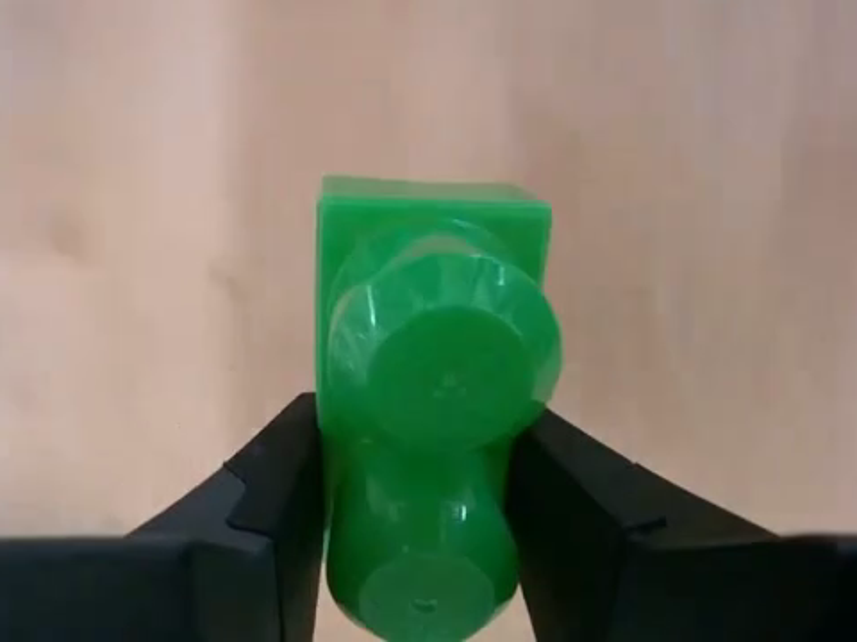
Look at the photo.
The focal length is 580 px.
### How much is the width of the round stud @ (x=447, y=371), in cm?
about 3.0 centimetres

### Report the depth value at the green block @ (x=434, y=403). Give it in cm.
about 7.4 centimetres

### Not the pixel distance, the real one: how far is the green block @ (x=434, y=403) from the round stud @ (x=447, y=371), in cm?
about 0.5 centimetres

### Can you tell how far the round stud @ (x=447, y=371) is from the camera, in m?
about 0.072 metres

